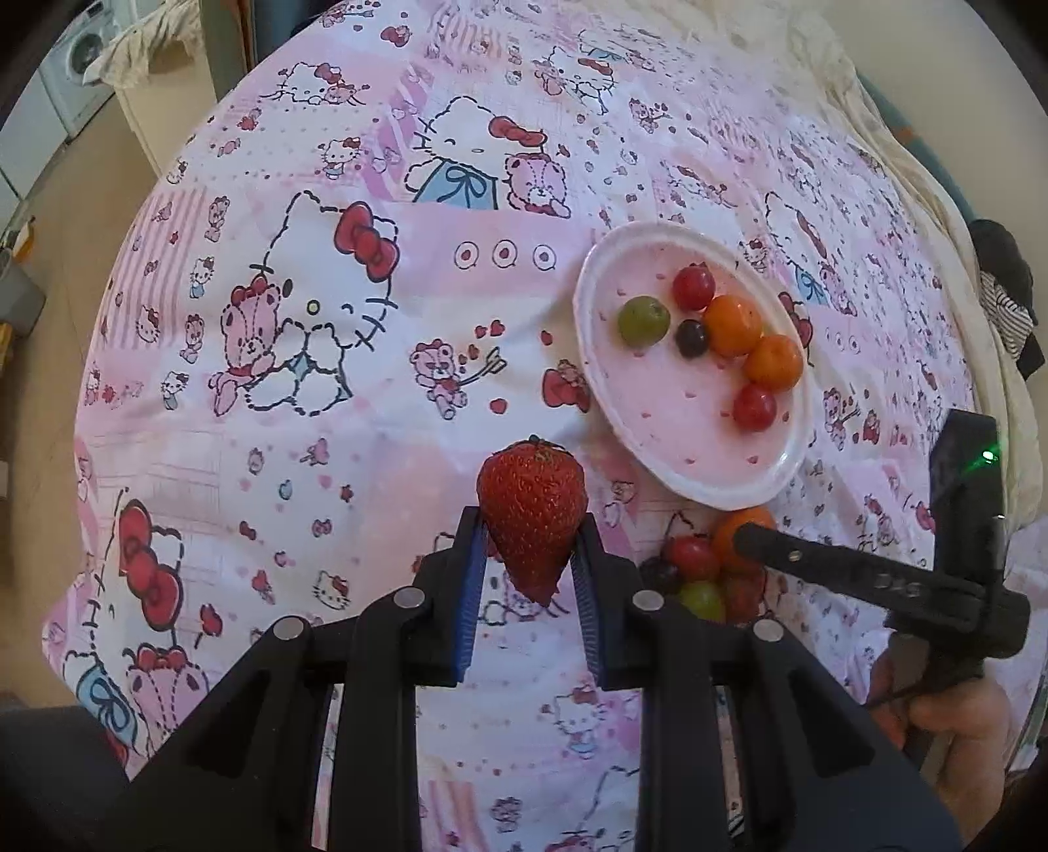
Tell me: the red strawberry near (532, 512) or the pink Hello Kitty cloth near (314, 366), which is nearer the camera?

It looks like the red strawberry is nearer.

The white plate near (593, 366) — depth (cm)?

It's roughly 20.4 centimeters from the lens.

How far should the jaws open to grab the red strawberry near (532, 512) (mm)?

Probably around 29 millimeters.

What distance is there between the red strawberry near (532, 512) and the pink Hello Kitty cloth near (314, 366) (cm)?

My estimate is 14.2 centimeters.

